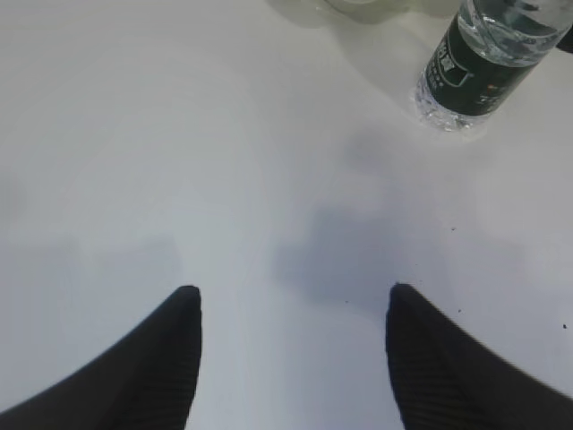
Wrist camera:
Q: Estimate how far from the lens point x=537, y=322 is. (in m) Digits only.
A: 0.295
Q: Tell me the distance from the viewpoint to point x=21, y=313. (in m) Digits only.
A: 0.275
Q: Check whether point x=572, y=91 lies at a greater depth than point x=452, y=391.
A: yes
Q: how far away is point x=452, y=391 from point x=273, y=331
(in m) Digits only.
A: 0.213
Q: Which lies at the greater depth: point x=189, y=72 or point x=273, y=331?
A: point x=189, y=72
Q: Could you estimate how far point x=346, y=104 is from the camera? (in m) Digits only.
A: 0.344
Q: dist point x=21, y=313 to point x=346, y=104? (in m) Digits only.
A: 0.265
